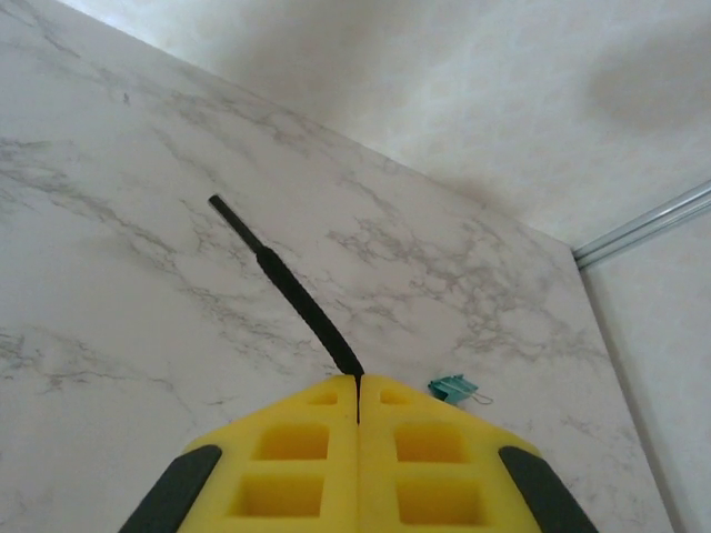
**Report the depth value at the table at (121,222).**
approximately 34.5 centimeters

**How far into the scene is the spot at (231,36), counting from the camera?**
approximately 44.9 centimeters

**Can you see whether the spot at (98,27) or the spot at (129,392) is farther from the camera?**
the spot at (98,27)

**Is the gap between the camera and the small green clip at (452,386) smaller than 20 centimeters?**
no

